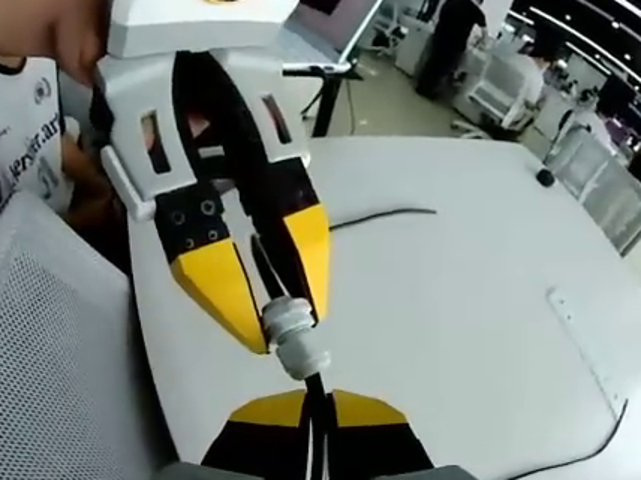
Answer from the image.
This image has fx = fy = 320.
the gland at <294, 329> grip opening - 0.7 inches
the gland at <294, 329> depth estimate - 4.6 inches
the gland at <294, 329> length - 1.3 inches
